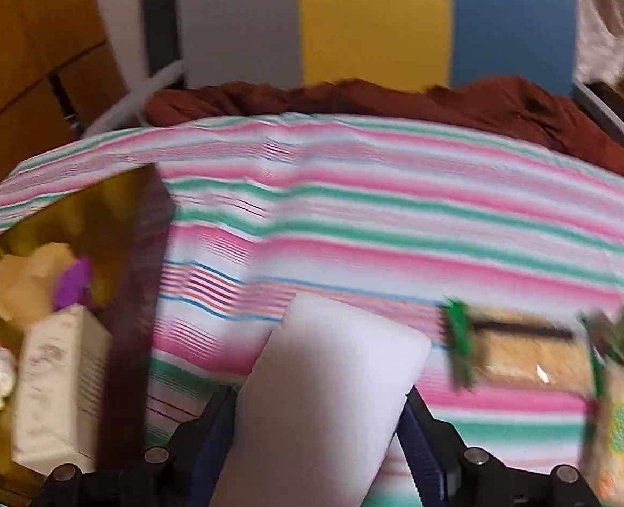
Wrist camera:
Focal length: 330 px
Question: Camera distance of the surface at (307, 172)?
Answer: 31 centimetres.

Question: Camera distance of the surface at (78, 120)?
Answer: 95 centimetres.

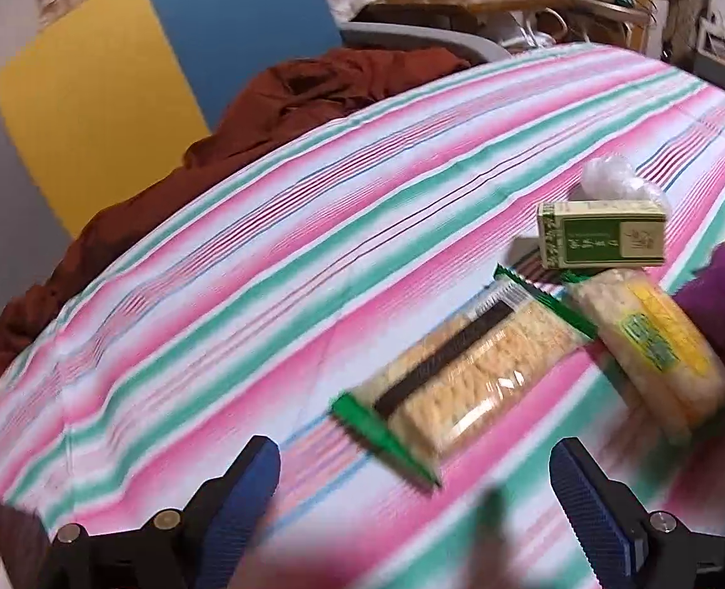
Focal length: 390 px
Question: Camera distance of the surface at (393, 588)?
Answer: 12 centimetres.

Question: Camera distance of the surface at (361, 579)?
Answer: 12 centimetres.

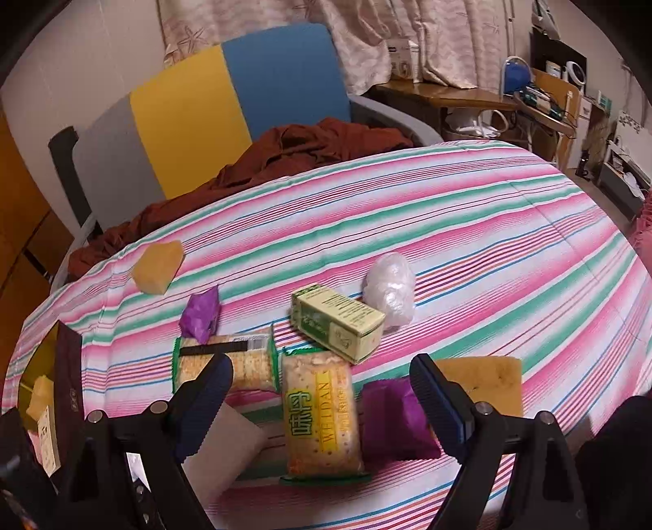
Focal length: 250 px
Question: Camera distance of the surface at (332, 330)?
Answer: 18 centimetres.

Question: Camera distance of the surface at (522, 261)?
Answer: 22 centimetres.

